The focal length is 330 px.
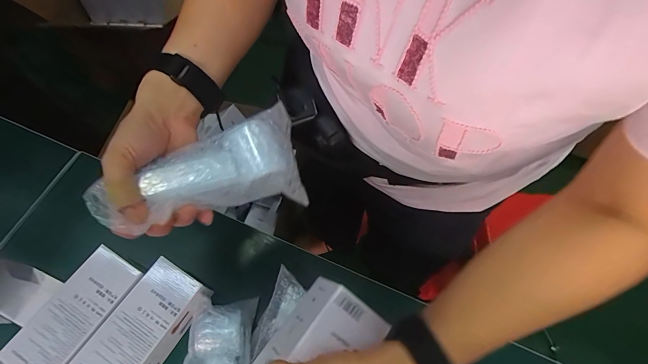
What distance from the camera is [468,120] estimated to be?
19.6cm

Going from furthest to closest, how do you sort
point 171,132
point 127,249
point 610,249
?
point 127,249
point 171,132
point 610,249

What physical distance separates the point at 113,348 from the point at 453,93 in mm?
442

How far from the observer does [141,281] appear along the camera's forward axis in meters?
0.409

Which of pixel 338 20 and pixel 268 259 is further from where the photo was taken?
pixel 268 259

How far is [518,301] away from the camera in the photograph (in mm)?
261

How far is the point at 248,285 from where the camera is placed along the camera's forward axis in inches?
21.86

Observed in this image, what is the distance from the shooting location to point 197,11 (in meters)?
0.331

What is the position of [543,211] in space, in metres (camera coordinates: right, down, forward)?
(0.181, 0.025, 0.286)

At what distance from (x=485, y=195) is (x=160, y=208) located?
1.221ft

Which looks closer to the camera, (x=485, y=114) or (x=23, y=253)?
(x=485, y=114)

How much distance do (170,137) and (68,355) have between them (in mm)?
293

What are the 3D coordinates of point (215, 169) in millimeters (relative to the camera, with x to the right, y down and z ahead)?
(-96, -11, 291)

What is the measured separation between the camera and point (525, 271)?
0.265m

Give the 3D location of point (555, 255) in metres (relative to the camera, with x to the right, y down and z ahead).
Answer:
(0.173, 0.055, 0.258)

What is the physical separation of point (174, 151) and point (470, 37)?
0.808 feet

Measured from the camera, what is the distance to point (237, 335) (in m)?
0.408

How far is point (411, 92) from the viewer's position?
0.671ft

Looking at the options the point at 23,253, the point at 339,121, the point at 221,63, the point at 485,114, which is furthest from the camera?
the point at 23,253

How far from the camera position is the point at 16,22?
105.4cm

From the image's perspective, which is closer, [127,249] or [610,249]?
[610,249]

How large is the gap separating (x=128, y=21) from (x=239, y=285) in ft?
4.399

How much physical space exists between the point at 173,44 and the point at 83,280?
30.5 centimetres
